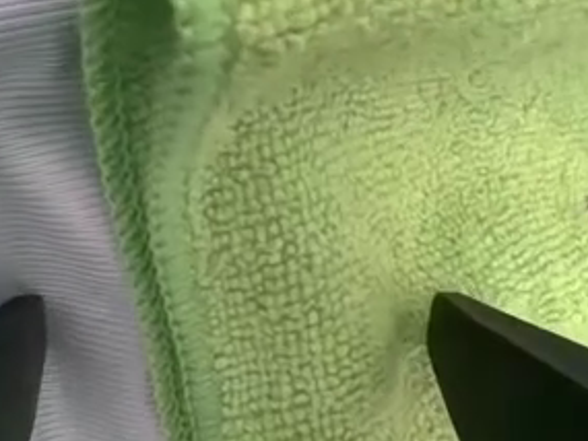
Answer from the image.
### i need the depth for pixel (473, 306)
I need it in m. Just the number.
0.105

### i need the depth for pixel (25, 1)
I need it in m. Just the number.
0.089

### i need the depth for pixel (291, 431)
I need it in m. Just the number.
0.103

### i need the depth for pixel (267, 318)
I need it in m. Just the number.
0.098

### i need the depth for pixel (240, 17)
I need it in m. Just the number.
0.071

